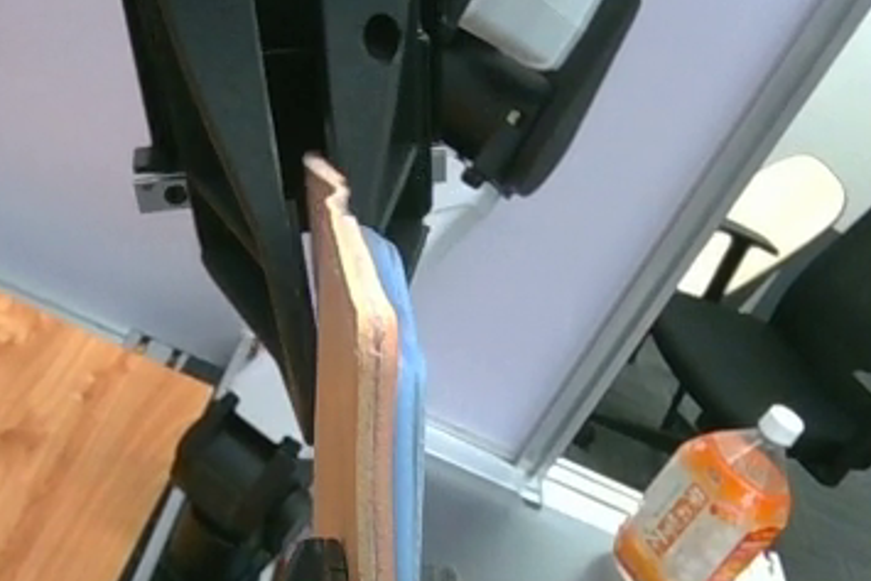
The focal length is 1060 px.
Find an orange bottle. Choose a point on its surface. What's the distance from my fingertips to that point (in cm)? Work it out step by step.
Where the fingertips would meet: pixel (391, 564), depth ~ 14.9 cm
Orange bottle: pixel (705, 520), depth ~ 86.5 cm
Forward = object depth - fingertip depth = 86.5 - 14.9 = 71.6 cm
Right of the fingertips ~ 25.3 cm
Down from the fingertips ~ 5.4 cm
Total distance = sqrt(forward**2 + right**2 + down**2) = sqrt(71.6**2 + 25.3**2 + 5.4**2) = 76.1 cm
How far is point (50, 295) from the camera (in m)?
0.963
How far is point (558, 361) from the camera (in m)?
0.950
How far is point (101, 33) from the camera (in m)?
0.827
